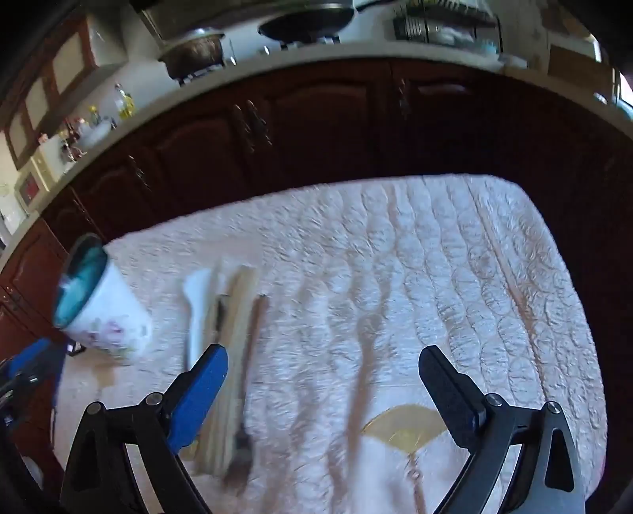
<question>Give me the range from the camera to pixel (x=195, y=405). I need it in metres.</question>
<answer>0.075 metres</answer>
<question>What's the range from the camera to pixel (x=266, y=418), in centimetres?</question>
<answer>18.2 centimetres</answer>
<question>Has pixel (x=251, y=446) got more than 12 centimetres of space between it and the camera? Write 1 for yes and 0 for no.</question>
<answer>1</answer>
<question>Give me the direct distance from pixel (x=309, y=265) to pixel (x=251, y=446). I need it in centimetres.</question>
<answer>21.7 centimetres</answer>
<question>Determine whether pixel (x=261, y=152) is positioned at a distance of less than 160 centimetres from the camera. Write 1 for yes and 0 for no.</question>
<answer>1</answer>
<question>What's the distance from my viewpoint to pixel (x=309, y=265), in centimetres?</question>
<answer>30.7 centimetres</answer>
